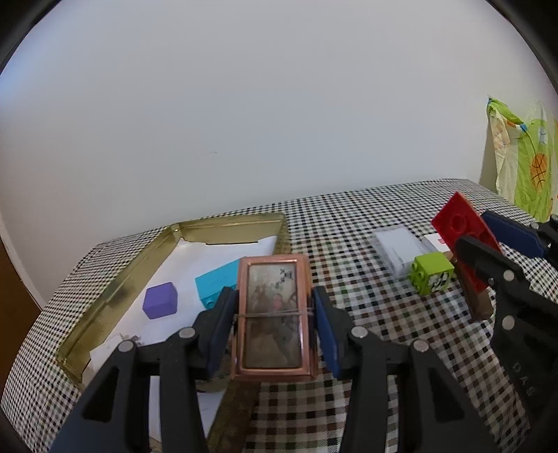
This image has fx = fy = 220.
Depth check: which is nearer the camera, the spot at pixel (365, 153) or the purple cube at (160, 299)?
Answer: Going with the purple cube at (160, 299).
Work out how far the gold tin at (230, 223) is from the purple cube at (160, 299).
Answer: Best guess: 6.1 inches.
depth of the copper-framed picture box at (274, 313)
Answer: Looks like 3.9 inches.
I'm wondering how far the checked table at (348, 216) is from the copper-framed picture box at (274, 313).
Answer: Roughly 12.1 inches.
